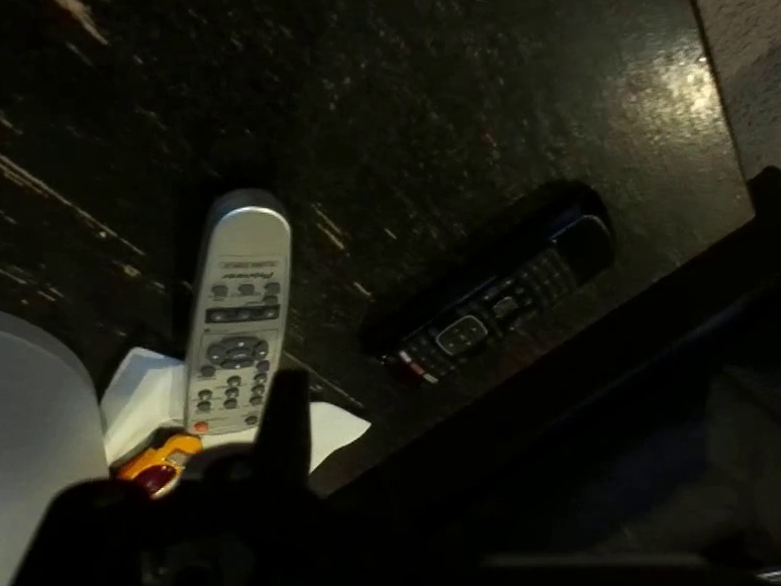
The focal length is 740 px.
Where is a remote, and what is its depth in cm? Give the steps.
Position in the image: (241, 278)
Opposite edges: (193, 308), (284, 318)
Size in the image = √((284 − 193)² + (318 − 308)²) = 92 px
Physical size ≈ 4.4 cm
Depth = focal length × physical size ÷ size in the image = 740 × 4.4 ÷ 92 = 35.4 cm
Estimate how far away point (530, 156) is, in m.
0.368
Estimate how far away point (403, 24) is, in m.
0.298
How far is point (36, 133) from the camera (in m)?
0.282
